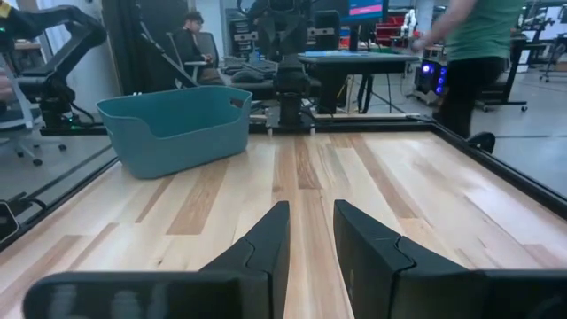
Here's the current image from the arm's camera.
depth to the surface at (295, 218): 15.9 inches
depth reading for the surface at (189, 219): 15.9 inches
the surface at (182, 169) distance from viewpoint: 21.1 inches
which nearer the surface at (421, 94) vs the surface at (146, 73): the surface at (146, 73)
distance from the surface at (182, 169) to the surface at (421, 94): 204.6 inches
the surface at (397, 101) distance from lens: 191.5 inches
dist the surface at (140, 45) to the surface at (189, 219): 18.9 inches
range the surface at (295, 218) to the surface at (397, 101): 195.6 inches
